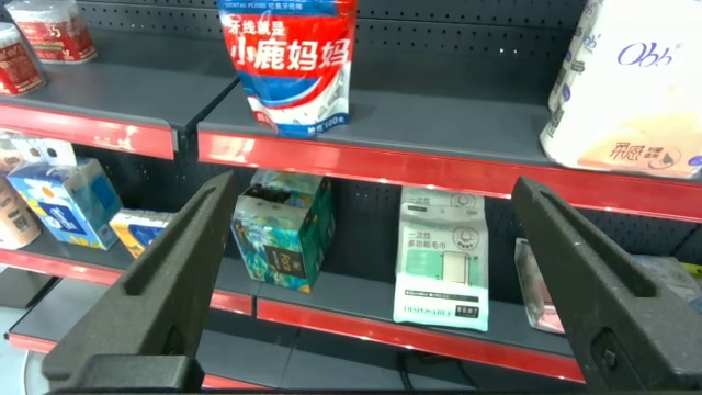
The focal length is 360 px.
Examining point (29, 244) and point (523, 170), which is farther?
point (29, 244)

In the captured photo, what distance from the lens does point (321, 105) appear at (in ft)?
1.318

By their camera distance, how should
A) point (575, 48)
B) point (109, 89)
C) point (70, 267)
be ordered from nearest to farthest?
point (575, 48), point (109, 89), point (70, 267)

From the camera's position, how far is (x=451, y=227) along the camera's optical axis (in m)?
0.681

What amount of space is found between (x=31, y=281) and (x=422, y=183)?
1233mm

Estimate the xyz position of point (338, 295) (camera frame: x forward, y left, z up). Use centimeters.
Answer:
(68.2, 2.1, -17.2)

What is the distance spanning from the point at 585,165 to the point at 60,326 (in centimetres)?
118.6

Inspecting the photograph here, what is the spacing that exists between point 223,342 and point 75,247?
1.320 feet

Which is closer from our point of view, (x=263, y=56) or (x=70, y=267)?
(x=263, y=56)

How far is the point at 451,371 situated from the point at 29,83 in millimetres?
960

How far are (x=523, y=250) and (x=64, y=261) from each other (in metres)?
0.914

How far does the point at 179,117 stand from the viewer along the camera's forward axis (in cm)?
43.2

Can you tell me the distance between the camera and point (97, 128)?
1.454 ft

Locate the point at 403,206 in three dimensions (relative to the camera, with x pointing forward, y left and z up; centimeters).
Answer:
(70.6, -10.5, -0.5)

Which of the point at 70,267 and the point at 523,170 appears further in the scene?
the point at 70,267

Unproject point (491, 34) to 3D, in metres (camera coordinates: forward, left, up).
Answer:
(0.555, -0.221, 0.264)

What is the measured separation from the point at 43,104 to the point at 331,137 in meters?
0.377

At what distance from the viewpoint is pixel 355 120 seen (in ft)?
1.465

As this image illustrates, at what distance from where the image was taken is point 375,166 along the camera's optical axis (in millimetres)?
406

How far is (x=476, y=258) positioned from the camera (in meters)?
0.656

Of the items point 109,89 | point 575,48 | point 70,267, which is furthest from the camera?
point 70,267

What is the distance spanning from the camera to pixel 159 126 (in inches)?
16.76

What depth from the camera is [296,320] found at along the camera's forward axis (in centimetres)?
66.4
